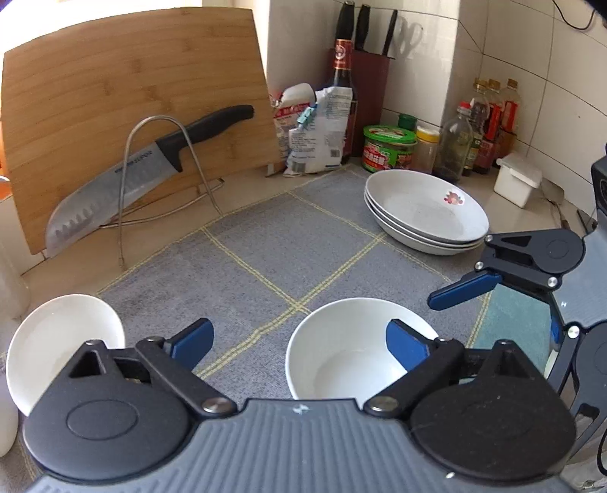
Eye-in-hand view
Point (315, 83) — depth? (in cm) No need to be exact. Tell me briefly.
50 centimeters.
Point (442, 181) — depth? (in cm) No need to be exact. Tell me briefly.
40 centimeters.
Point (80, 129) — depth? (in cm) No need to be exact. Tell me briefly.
21 centimeters.
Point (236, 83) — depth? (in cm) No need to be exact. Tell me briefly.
31 centimeters.
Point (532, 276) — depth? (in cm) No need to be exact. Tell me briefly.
13 centimeters.
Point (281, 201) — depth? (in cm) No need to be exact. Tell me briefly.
39 centimeters.
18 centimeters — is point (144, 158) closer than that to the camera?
No.
